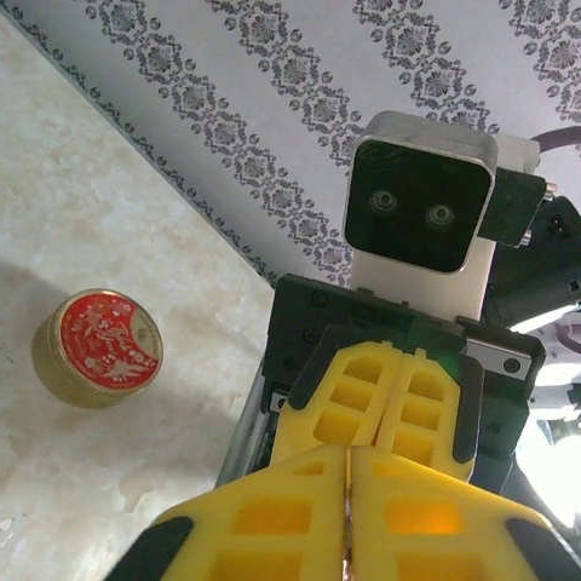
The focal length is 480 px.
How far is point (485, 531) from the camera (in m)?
0.06
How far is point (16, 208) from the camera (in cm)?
43.3
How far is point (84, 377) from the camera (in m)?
0.37
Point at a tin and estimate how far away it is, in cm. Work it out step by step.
Location: (98, 350)
Edges: (53, 393), (143, 308)
Span in the image = √((143 − 53)² + (393 − 308)²) = 124 px
True span ≈ 10.2 cm
Distance from the camera = focal length × true span ÷ span in the image = 480 × 10.2 ÷ 124 = 39.5 cm
